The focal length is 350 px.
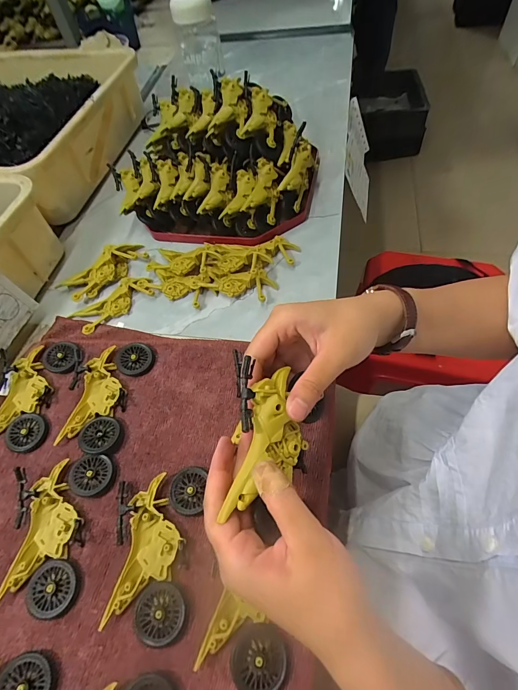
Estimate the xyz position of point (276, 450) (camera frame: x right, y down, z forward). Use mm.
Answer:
(12, 69, 230)

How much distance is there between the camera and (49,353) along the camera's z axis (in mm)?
377

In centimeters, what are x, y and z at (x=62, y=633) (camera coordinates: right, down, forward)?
(-14.3, 21.0, 25.6)

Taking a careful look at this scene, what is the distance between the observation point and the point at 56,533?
0.287 m

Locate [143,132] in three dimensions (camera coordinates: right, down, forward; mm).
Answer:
(-201, -368, 608)

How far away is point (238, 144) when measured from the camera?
0.459 meters

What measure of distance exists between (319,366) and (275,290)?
0.198m

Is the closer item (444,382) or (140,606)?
(140,606)

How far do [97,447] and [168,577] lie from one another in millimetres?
126

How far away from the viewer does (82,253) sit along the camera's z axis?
482mm

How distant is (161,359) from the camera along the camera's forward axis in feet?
1.223

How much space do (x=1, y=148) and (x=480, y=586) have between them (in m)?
0.792

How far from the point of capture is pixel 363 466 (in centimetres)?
41.0

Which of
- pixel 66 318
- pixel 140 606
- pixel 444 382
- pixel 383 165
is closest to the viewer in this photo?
pixel 140 606

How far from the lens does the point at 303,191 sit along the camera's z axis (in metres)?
0.465

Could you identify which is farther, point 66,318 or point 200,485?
point 66,318

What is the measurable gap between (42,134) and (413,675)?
774 mm

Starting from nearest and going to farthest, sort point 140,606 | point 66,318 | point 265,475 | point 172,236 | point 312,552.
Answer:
point 312,552 → point 265,475 → point 140,606 → point 66,318 → point 172,236

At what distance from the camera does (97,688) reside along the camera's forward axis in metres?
0.238

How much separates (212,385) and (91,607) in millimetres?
197

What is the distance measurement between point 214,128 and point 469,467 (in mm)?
469

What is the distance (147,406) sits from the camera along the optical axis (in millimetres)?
347

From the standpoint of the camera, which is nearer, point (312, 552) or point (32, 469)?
point (312, 552)
